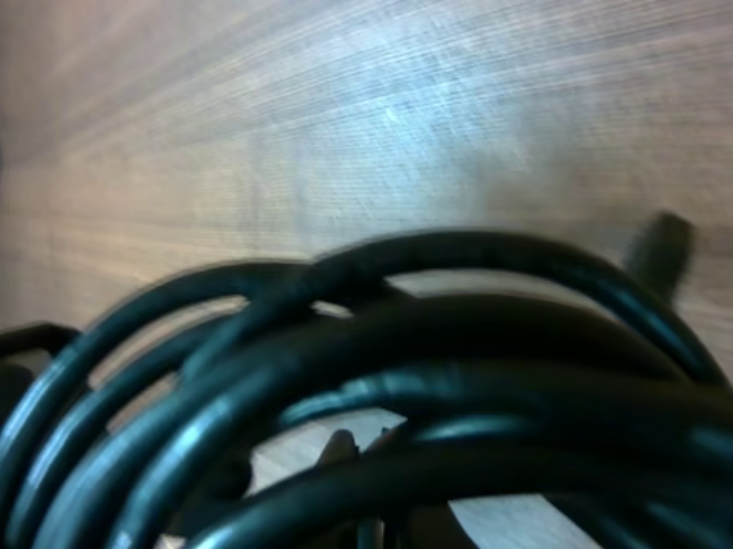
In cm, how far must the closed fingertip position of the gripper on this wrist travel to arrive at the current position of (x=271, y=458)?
20.7

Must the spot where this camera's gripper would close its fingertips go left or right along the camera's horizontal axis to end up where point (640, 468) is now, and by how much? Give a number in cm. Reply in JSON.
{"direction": "right", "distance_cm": 3.0}

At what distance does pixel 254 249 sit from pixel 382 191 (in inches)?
3.86

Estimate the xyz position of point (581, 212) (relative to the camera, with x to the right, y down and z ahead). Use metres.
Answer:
(0.067, -0.019, 0.154)

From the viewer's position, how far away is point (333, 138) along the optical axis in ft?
0.73

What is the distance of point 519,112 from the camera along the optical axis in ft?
0.54

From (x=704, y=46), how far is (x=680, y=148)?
2.7 centimetres

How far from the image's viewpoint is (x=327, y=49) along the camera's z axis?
0.22 m

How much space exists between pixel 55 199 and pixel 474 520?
49.2 cm

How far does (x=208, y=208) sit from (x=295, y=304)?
0.26 metres

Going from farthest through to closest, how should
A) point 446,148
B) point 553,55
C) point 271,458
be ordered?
point 271,458, point 446,148, point 553,55

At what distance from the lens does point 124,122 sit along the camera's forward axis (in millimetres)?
370

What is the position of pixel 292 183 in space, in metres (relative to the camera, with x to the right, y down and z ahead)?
(-0.037, -0.045, 0.246)

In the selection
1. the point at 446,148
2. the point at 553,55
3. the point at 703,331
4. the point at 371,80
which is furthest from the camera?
the point at 371,80

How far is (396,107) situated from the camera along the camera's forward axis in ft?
0.65

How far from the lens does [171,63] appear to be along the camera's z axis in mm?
315

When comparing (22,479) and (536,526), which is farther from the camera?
(536,526)

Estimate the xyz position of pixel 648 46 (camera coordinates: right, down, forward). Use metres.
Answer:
(0.079, -0.064, 0.137)

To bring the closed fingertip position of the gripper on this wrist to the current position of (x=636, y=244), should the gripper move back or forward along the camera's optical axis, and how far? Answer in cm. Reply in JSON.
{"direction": "forward", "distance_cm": 4.9}

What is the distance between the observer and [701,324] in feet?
0.44

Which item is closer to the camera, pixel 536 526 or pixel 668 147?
pixel 668 147

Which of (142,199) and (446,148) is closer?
(446,148)

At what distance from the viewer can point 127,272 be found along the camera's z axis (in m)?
0.39

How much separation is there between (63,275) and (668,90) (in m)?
0.54

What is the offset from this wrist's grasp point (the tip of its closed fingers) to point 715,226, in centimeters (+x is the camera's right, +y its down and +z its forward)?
(9.3, -4.8, 3.6)

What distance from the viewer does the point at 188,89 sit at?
30.4 centimetres

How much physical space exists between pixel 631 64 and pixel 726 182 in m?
0.04
